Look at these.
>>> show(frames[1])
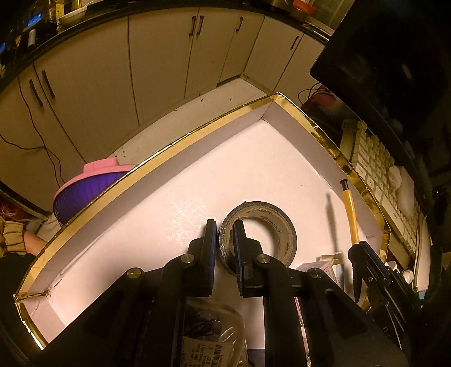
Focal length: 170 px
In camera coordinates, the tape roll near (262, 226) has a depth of 137 millimeters.
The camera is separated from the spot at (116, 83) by 559 millimeters.
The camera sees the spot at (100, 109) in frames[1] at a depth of 583 millimeters.
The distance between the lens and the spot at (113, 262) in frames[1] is 95 millimeters.
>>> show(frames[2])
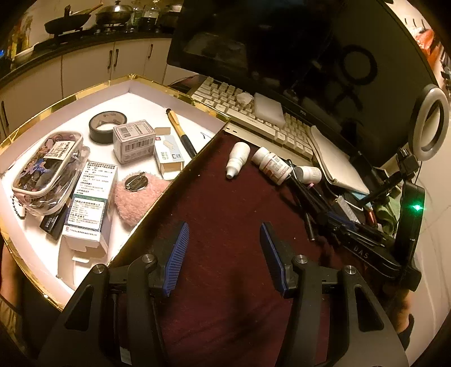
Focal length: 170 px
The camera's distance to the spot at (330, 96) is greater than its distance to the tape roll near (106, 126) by 107 millimeters.
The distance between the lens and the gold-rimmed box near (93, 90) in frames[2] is 194 millimeters.
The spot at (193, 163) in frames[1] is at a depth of 143 millimeters.
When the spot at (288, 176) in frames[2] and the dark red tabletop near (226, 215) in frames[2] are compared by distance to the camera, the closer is the dark red tabletop near (226, 215) in frames[2].
